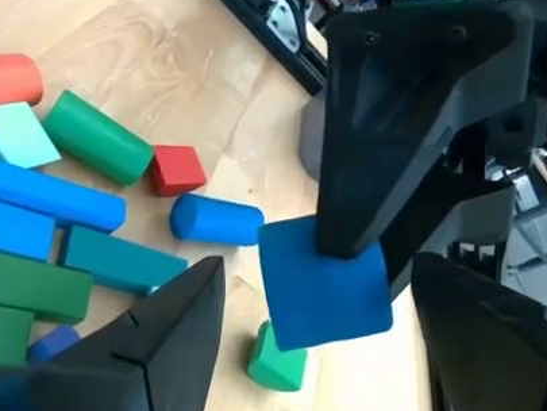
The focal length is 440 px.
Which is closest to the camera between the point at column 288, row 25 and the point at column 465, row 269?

The point at column 465, row 269.

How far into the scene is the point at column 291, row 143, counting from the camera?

46 centimetres.

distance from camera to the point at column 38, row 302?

20 centimetres.

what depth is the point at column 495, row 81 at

12 centimetres.

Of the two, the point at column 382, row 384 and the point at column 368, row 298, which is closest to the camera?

The point at column 368, row 298.

